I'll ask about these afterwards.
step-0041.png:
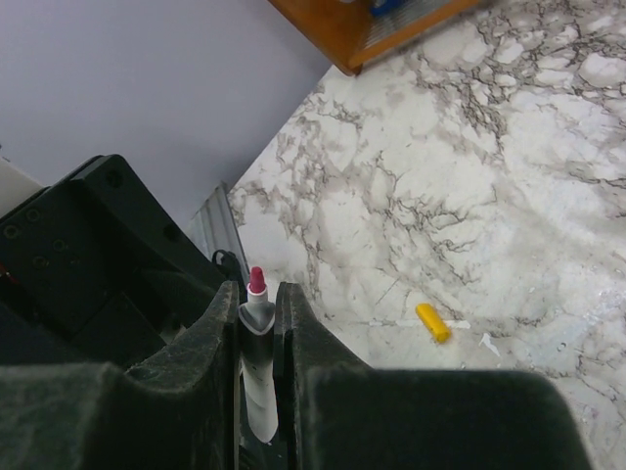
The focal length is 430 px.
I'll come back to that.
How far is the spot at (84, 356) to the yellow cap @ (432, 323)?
I'd say 235 millimeters.
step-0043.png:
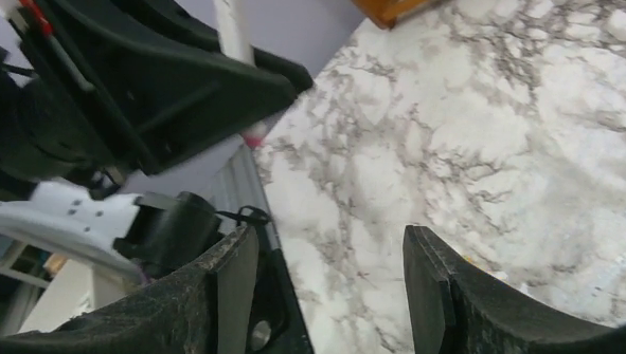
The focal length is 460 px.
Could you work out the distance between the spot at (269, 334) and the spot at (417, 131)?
Roughly 249 millimeters.
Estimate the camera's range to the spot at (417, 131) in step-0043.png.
About 448 millimeters.
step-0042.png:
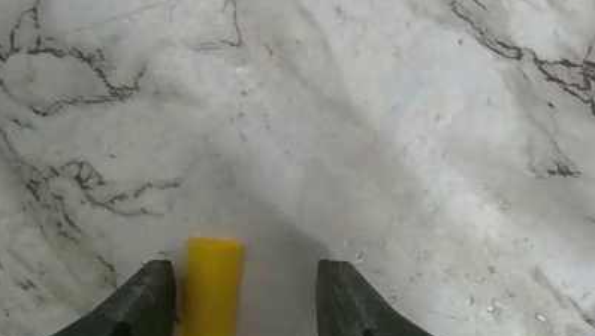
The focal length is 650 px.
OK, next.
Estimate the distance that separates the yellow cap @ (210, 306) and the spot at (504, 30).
Best guess: 95 millimeters.
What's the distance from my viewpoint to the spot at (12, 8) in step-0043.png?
Roughly 212 millimeters.
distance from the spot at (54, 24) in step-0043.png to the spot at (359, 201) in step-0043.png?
The distance is about 313 millimeters.
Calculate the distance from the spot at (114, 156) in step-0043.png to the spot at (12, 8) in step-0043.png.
Around 77 millimeters, point to point.
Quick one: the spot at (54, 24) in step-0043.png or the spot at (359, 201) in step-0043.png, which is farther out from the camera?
The farther one is the spot at (359, 201) in step-0043.png.
